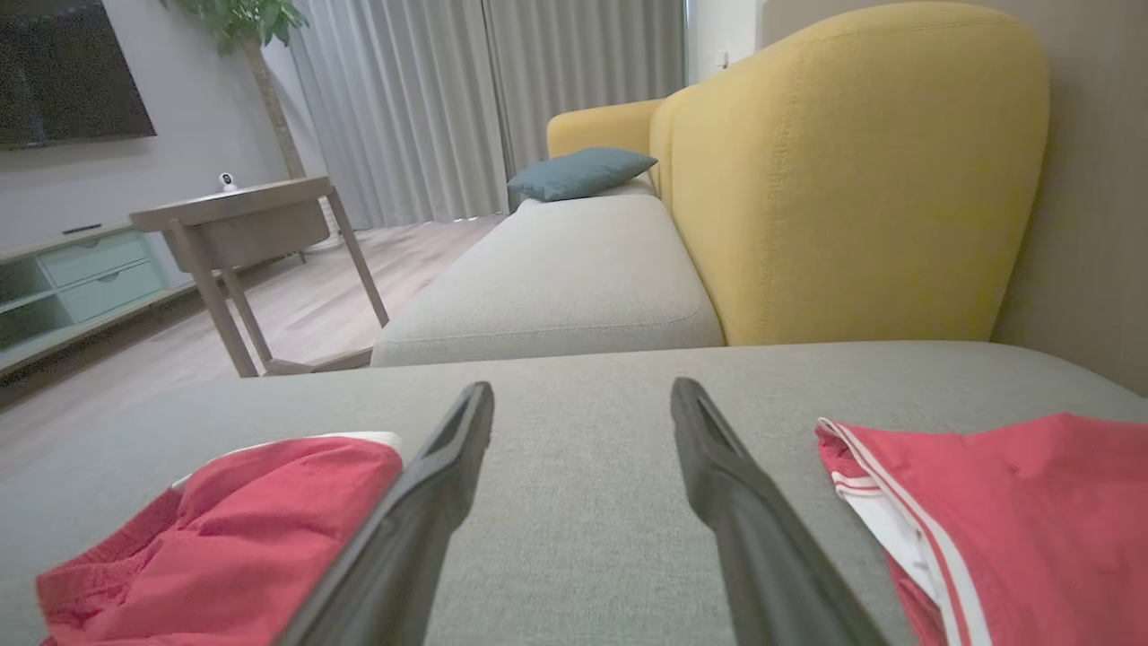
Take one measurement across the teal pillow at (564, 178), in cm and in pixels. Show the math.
Real size: about 52.9 cm
Edges: (519, 191), (646, 155)
Size in the image = sqrt((646 - 519)^2 + (191 - 155)^2) = 132 px
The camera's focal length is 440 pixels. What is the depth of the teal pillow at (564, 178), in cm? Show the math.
Depth = focal length * real size / size in the image = 440 * 52.9 / 132 = 176.3 cm
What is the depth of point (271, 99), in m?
2.936
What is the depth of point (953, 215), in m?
0.462
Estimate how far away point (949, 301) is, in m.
0.507
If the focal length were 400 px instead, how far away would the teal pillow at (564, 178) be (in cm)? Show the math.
Depth = focal length * real size / size in the image = 400 * 52.9 / 132 = 160.3 cm
